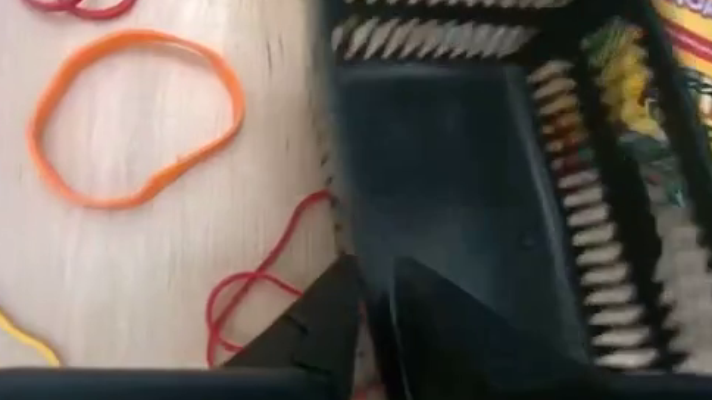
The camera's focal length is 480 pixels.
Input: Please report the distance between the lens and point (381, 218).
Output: 0.155 meters.
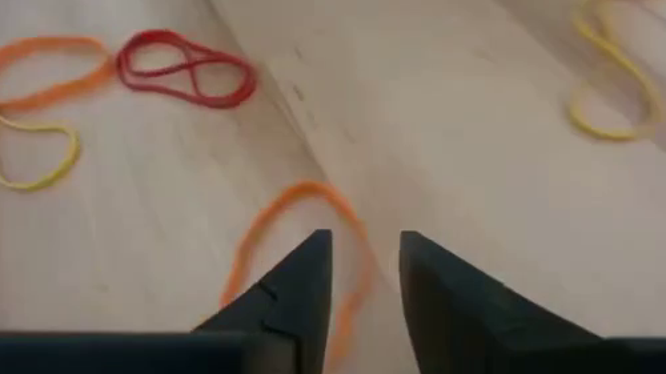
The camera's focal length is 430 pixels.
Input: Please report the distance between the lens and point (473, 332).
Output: 0.064 meters.
